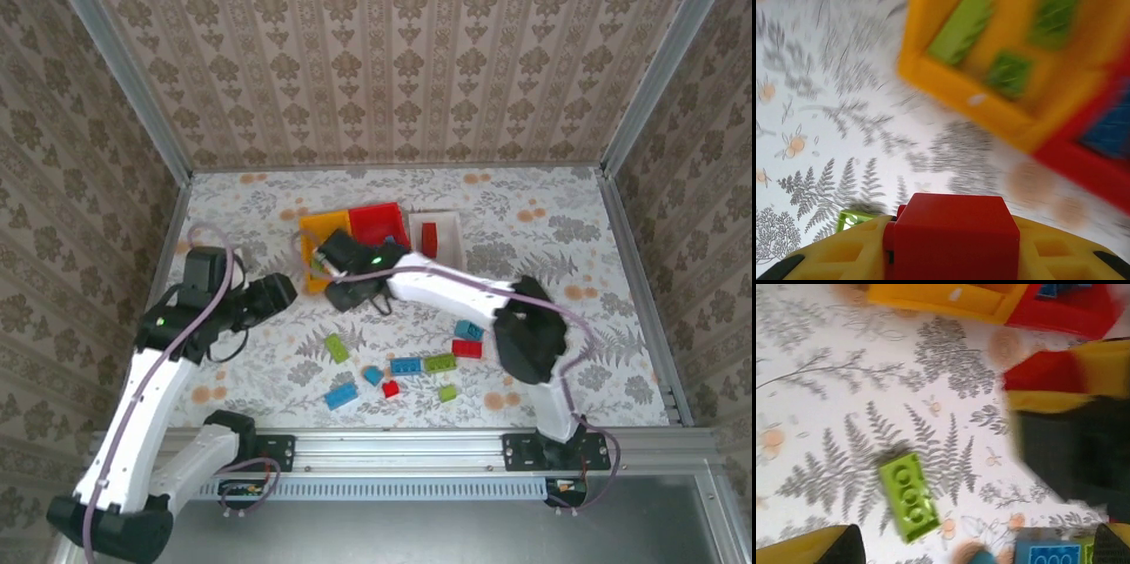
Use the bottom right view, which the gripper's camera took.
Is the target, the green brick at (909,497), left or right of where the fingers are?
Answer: left
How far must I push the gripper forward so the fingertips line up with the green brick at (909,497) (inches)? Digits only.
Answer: 6.8
